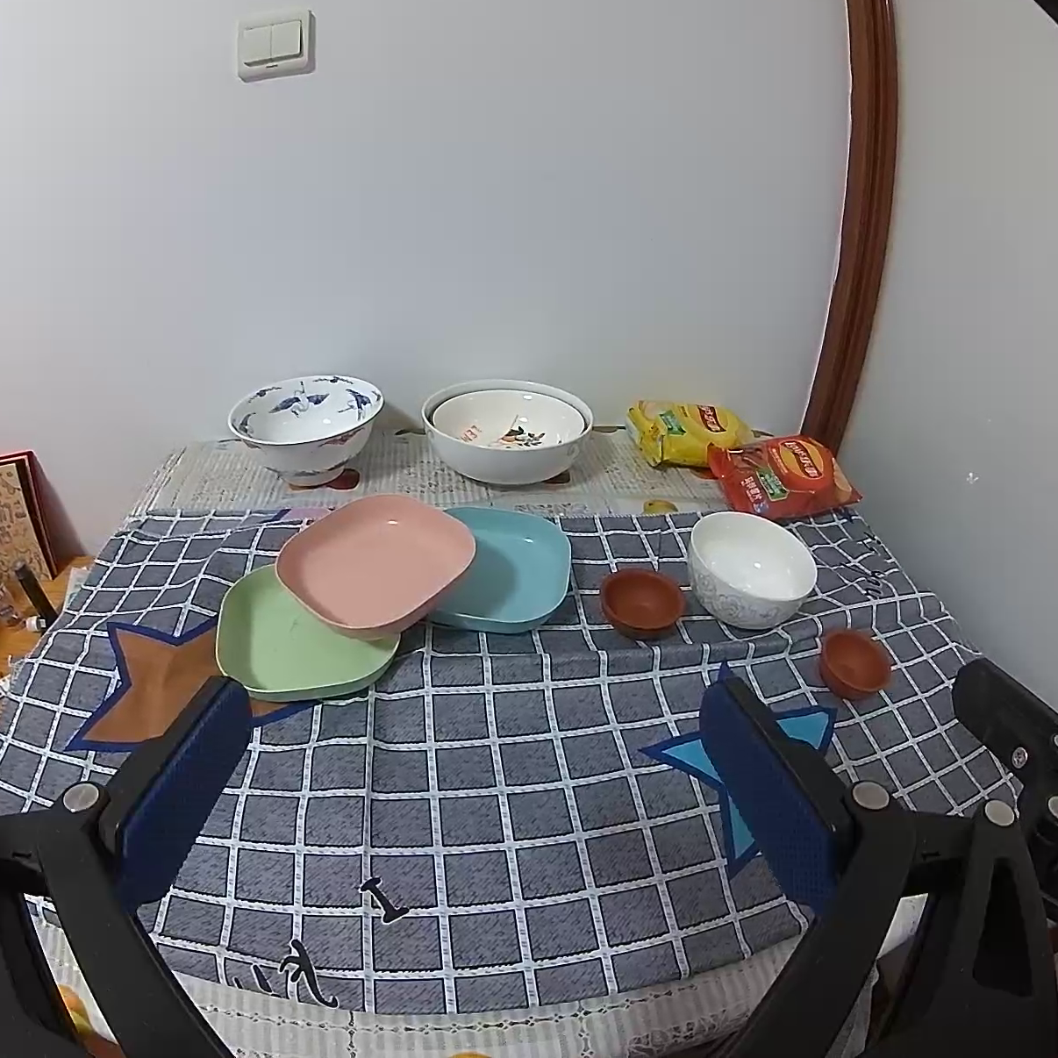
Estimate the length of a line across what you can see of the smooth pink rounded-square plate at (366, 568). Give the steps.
Real size ≈ 13.0 cm
Opposite edges: (319, 617), (426, 504)
Size in pixels = sqrt((426 - 319)^2 + (617 - 504)^2) = 156 px
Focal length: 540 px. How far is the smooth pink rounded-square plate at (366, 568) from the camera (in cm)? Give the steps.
Depth = focal length * real size / size in pixels = 540 * 13.0 / 156 = 45.0 cm
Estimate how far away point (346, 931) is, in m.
0.231
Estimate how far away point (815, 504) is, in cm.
53.9
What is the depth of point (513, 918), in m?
0.243
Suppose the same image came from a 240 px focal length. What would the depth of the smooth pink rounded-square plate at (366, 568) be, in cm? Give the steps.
Depth = focal length * real size / size in pixels = 240 * 13.0 / 156 = 20.0 cm
